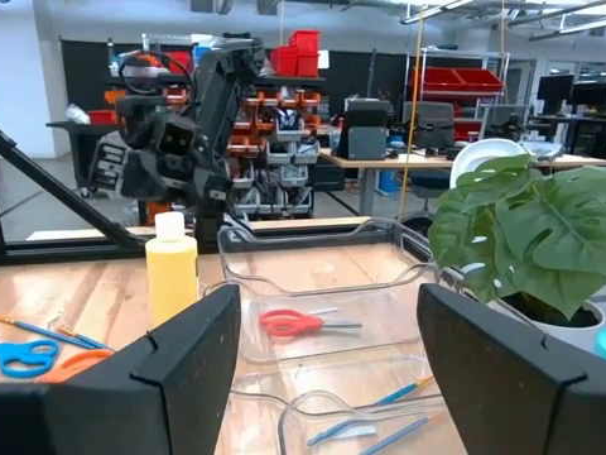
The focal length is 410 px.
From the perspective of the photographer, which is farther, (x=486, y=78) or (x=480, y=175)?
(x=486, y=78)

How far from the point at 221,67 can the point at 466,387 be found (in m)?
0.715

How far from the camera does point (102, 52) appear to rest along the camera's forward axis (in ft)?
14.036

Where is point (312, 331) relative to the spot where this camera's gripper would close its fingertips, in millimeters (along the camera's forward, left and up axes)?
(389, -4, -108)

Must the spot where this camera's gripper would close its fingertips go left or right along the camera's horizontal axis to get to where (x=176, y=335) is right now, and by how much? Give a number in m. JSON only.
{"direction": "left", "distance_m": 0.030}

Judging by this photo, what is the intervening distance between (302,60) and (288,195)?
2.475ft

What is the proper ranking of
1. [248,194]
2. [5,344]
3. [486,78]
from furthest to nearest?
[486,78] → [248,194] → [5,344]

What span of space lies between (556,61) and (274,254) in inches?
231.81

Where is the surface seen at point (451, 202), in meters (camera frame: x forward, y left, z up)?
(0.423, -0.151, 0.025)

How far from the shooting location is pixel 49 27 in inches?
167.25

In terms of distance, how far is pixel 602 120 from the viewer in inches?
200.95

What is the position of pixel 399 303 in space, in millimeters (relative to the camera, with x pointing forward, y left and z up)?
(574, -134, -106)

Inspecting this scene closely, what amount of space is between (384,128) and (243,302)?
204.4 centimetres

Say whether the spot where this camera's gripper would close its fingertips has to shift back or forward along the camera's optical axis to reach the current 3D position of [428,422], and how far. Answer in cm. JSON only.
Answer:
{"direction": "forward", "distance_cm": 25.3}

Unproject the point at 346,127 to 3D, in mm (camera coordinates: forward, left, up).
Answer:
(2342, -246, 571)

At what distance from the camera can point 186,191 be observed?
552mm

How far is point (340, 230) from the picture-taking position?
0.847 meters

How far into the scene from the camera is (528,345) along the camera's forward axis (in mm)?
71

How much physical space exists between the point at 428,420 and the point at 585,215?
213 millimetres

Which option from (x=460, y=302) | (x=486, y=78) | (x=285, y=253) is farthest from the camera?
(x=486, y=78)

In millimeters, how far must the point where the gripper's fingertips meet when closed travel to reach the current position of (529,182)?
304

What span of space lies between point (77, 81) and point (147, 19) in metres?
1.020

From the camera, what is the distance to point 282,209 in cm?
242.1

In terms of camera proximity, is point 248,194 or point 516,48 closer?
point 248,194

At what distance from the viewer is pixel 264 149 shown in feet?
7.510

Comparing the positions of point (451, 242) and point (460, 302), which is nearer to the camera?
point (460, 302)

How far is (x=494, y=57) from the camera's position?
16.697ft
